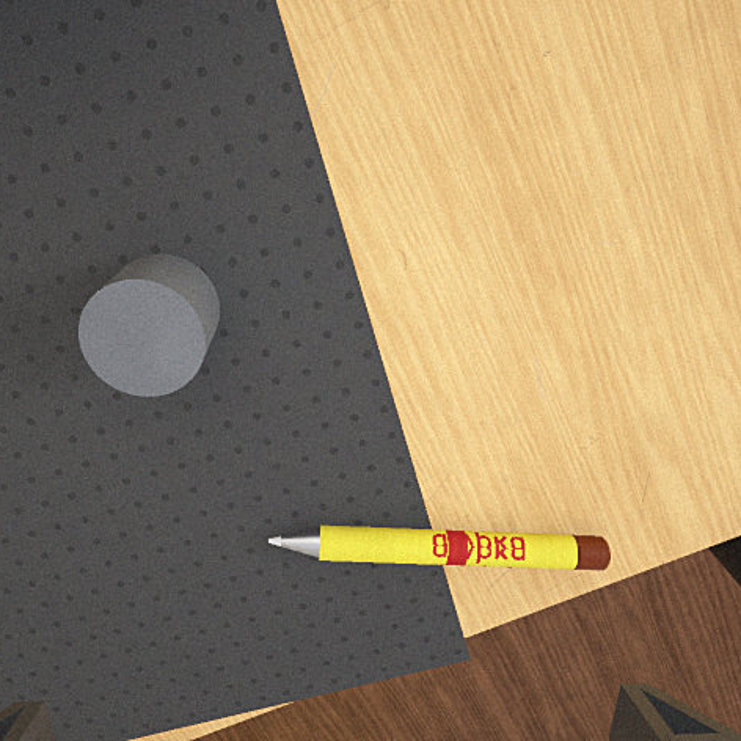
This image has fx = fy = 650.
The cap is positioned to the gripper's left.
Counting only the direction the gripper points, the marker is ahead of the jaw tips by 0.131 m.
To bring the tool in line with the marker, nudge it right.
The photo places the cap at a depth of 0.181 m.
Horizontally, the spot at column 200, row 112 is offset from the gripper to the left.
